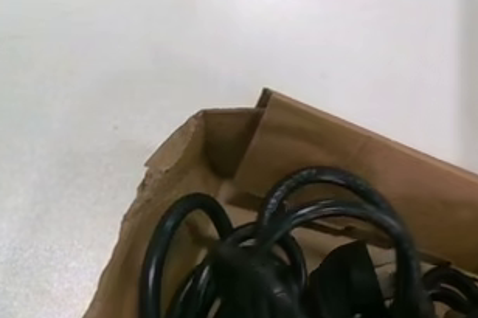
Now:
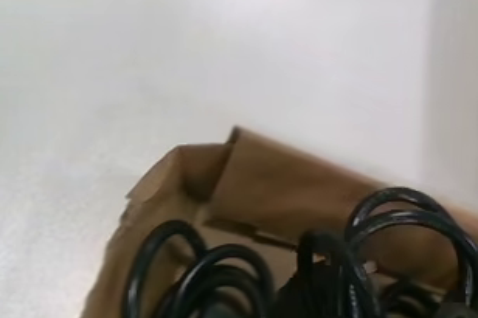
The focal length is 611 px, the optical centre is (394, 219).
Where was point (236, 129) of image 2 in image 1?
[266, 92]
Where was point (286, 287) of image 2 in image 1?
[319, 270]
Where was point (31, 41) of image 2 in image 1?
[38, 4]
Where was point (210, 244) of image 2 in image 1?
[235, 221]
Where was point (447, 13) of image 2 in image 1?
out of view
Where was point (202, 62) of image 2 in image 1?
[222, 31]
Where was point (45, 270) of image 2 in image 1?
[53, 251]
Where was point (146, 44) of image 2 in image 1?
[162, 10]
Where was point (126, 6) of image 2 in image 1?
out of view
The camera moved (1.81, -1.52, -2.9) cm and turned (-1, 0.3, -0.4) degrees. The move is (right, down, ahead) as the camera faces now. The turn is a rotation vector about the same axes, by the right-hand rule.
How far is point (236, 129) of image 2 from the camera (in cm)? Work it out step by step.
In image 1: (266, 92)
Lens distortion: small
Corrected for the turn = (266, 92) rotated by (1, -0.3, 0.4) degrees = (263, 80)
Parallax in y = 80 - 129 = -49 px
Pixels from centre = 80 - 219 = -139 px
Depth = (focal length * move down - pixels from centre * move ahead) / parallax = (611 * (-1.52) - (-139) * (-2.9)) / (-49) = (-928.72 - 403.1) / (-49) = -1331.82 / (-49) = 27.2 cm
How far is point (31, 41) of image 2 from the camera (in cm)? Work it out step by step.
In image 1: (38, 4)
Lens distortion: too large to triangulate
Depth by eye ~ 30.7 cm
